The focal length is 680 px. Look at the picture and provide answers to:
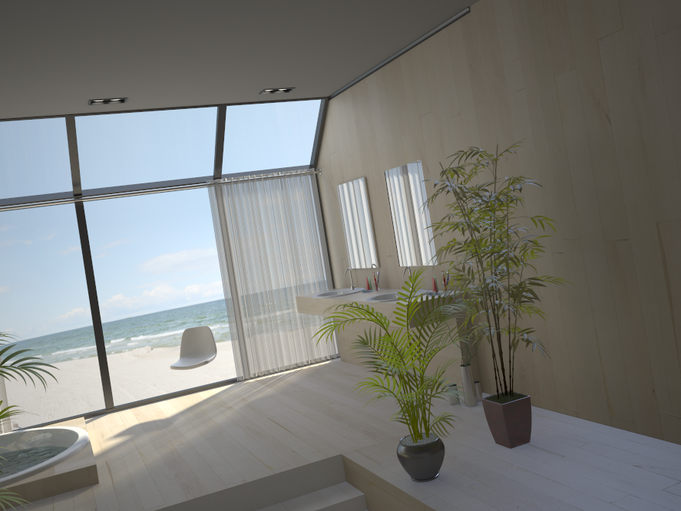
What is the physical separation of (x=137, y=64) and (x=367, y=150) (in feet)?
7.67

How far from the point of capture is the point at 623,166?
11.8ft

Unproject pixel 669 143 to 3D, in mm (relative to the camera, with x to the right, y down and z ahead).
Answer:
(1621, -551, 3323)

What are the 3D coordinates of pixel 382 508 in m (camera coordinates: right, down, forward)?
(0.23, 1.40, 3.85)

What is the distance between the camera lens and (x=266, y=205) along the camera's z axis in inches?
281

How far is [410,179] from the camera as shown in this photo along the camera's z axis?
5.68m

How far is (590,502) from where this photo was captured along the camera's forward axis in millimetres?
3093

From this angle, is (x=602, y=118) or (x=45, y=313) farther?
(x=45, y=313)

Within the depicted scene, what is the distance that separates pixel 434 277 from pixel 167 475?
2436 millimetres

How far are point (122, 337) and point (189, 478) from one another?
42.3 ft

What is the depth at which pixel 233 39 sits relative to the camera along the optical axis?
14.7 feet

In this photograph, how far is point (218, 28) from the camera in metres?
4.21

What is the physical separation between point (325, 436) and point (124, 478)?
134cm

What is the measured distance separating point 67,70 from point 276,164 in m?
12.7

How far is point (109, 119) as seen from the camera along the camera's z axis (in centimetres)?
1644

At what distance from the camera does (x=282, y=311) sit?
7.18m

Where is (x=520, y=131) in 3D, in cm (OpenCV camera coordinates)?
(115, -79, 431)

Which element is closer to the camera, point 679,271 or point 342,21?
point 679,271

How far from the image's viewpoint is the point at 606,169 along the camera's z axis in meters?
3.72

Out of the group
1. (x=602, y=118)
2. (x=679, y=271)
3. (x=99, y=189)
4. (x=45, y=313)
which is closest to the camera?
(x=679, y=271)

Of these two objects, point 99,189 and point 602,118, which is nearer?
point 602,118

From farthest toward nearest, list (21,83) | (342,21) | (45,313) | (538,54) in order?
(45,313) > (21,83) > (342,21) > (538,54)

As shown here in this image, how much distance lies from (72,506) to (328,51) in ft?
11.7
